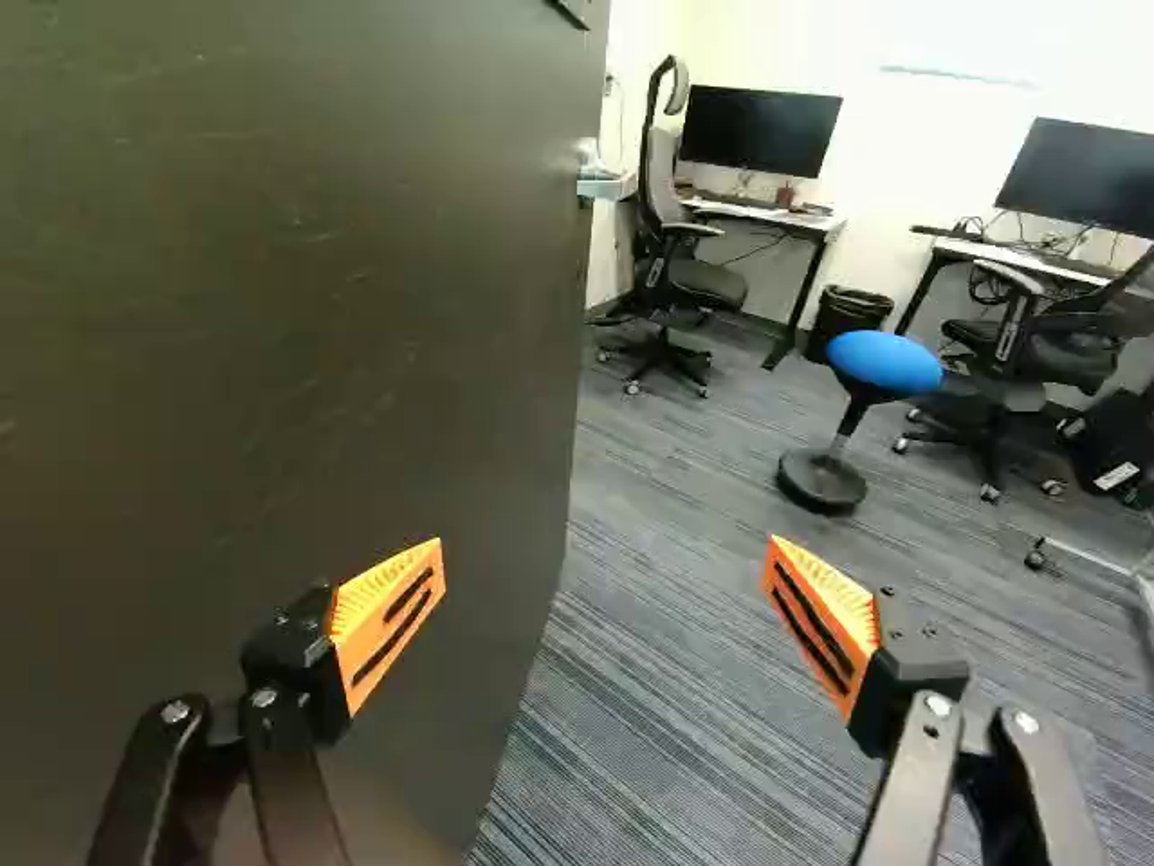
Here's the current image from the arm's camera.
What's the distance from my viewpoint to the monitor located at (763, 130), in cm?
226.5 cm
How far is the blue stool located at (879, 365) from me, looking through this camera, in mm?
1240 mm
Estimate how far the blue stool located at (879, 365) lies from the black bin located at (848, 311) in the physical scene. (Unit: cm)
142.1 cm
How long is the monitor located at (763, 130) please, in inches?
30.5 in
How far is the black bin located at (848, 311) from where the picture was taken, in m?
2.405 m
